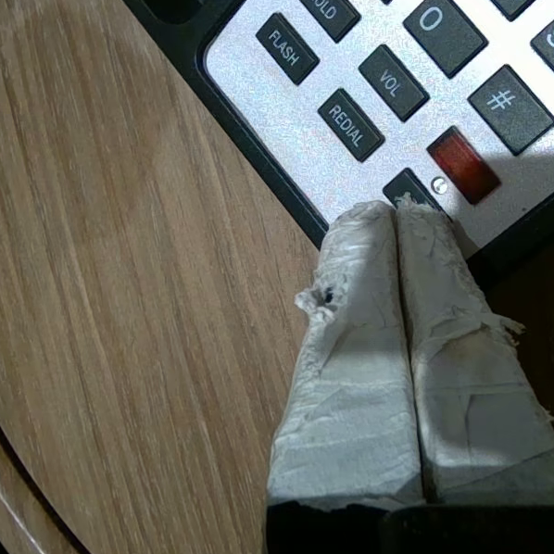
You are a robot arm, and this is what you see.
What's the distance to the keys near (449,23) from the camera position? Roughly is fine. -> 5 in
